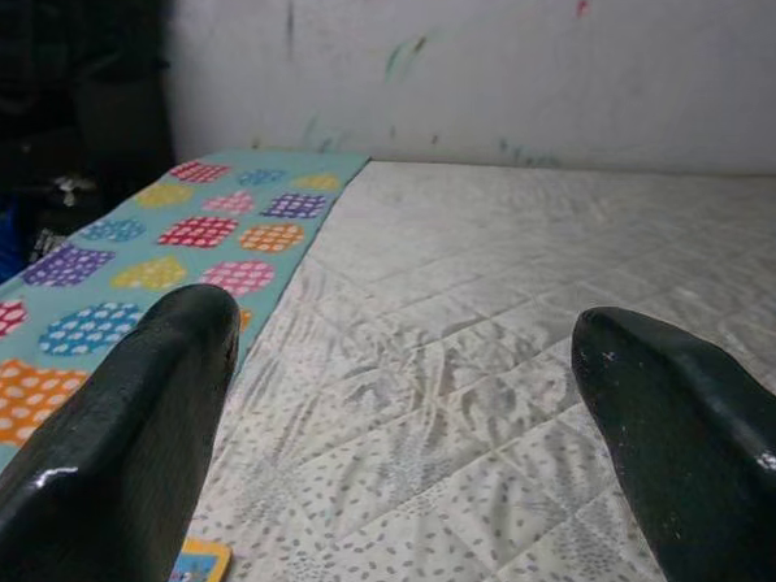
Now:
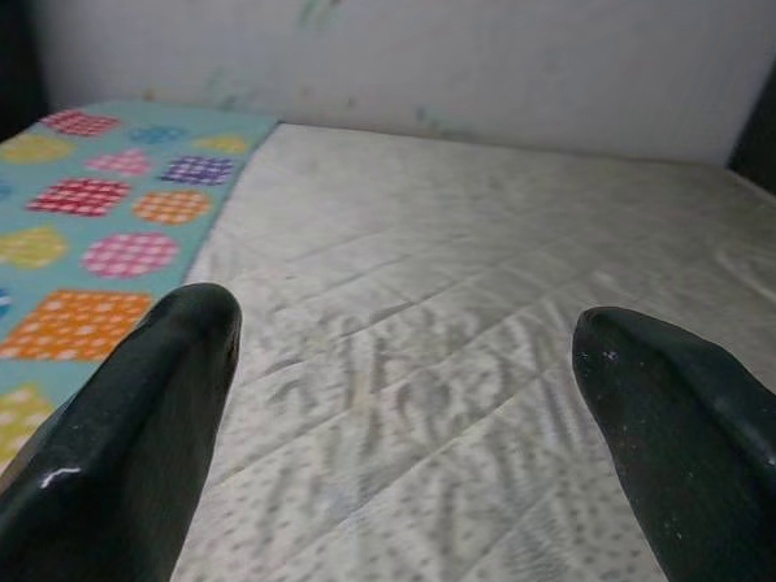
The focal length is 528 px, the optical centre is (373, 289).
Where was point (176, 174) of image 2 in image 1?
[276, 210]
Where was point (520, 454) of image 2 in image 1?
[579, 454]
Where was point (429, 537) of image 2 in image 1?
[483, 521]
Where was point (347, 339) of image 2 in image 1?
[420, 349]
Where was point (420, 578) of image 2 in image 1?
[472, 555]
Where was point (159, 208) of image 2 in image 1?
[261, 239]
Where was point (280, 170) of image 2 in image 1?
[367, 203]
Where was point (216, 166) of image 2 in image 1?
[311, 202]
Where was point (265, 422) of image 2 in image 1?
[343, 417]
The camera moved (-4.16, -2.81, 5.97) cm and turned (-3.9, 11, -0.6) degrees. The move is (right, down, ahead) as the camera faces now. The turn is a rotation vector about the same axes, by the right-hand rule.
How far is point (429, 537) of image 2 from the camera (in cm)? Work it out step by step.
Same point in image 1: (483, 521)
Lens distortion: small
Corrected for the turn = (483, 521) rotated by (3.9, -11, 0.6) degrees = (376, 476)
Disparity in y = 476 - 537 = -61 px
Pixels from centre = 476 - 289 = 187 px
Depth = (focal length * move down - pixels from centre * move ahead) / disparity = (528 * (-2.81) - 187 * 5.97) / (-61) = (-1483.68 - 1116.39) / (-61) = -2600.07 / (-61) = 42.6 cm
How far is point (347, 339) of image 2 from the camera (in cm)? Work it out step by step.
Same point in image 1: (420, 349)
Lens distortion: small
Corrected for the turn = (420, 349) rotated by (3.9, -11, 0.6) degrees = (318, 313)
Disparity in x = 318 - 347 = -29 px
Pixels from centre = 318 - 373 = -55 px
Depth = (focal length * move right - pixels from centre * move ahead) / disparity = (528 * (-4.16) - (-55) * 5.97) / (-29) = (-2196.48 - (-328.35)) / (-29) = -1868.13 / (-29) = 64.4 cm
